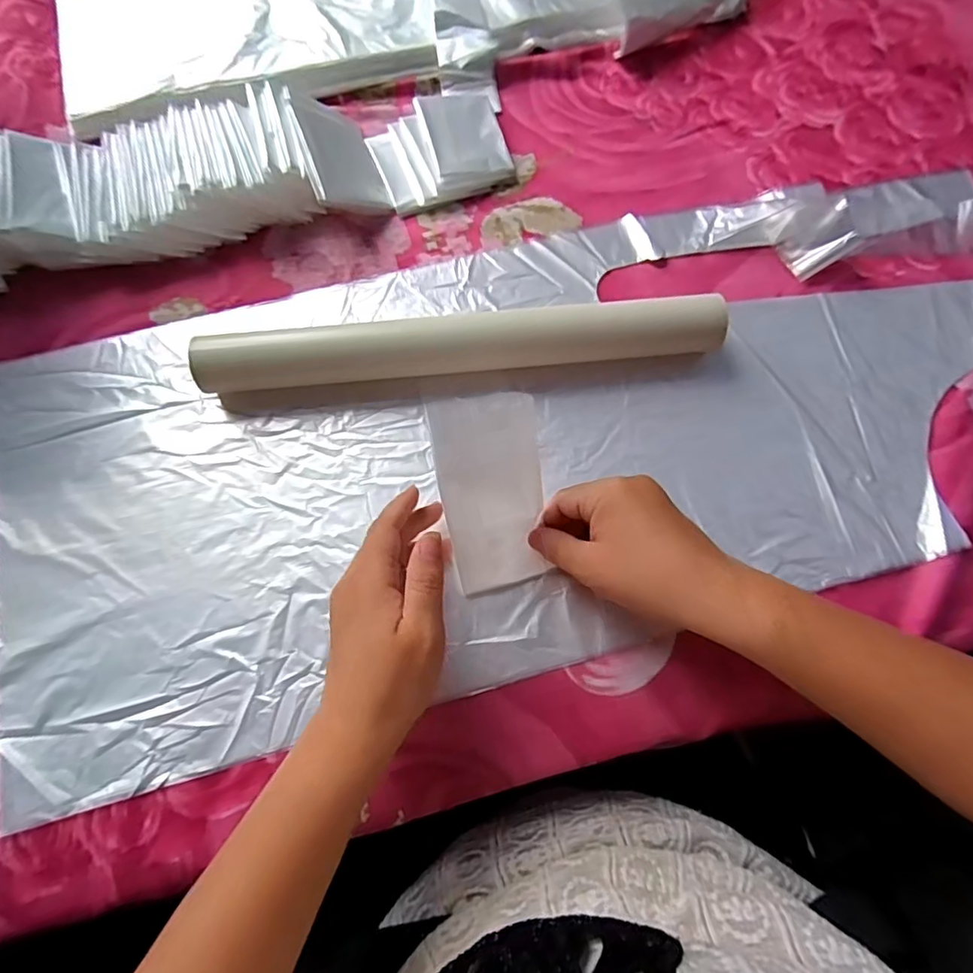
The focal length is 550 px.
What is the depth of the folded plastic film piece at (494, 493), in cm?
32.1
